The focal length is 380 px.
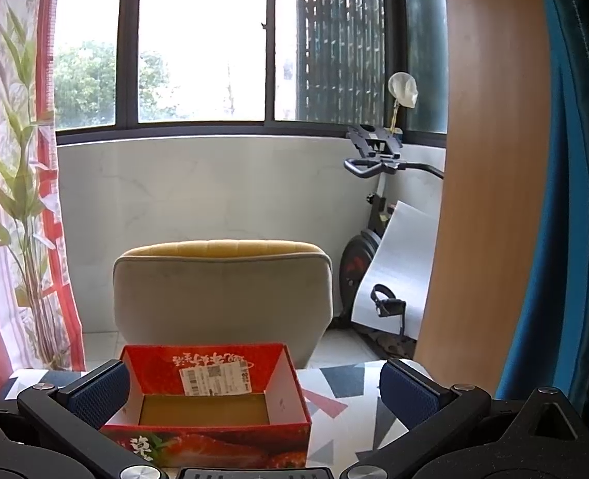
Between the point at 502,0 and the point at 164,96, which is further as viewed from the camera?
the point at 164,96

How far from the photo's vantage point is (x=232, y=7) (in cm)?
183.0

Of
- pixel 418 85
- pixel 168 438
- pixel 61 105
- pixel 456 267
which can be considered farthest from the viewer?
pixel 418 85

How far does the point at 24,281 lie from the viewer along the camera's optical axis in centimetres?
78.8

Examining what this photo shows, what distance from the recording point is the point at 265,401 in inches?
28.06

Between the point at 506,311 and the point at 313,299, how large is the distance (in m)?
0.39

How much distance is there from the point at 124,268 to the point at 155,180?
50.09 inches

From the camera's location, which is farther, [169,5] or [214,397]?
[169,5]

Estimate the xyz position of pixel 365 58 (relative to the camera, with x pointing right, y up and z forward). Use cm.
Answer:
(44.8, 110.5, 215.5)

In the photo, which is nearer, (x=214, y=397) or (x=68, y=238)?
(x=214, y=397)

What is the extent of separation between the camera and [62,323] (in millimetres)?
970

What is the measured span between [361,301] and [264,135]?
0.97 m

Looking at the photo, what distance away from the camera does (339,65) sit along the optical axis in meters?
2.12

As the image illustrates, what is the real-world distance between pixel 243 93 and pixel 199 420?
1.75 m

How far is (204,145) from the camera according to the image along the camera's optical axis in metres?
1.85

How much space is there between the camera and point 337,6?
2015mm

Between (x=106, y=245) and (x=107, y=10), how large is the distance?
129.4 cm

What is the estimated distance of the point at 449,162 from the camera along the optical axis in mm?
801

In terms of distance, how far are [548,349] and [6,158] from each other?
117.0 cm

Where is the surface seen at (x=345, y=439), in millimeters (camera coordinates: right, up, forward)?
(101, -362, 635)

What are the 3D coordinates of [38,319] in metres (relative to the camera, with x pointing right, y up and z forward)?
(-0.678, -0.203, 0.848)

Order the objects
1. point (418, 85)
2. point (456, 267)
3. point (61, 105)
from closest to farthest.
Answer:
1. point (456, 267)
2. point (61, 105)
3. point (418, 85)

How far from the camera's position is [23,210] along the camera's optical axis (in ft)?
2.59
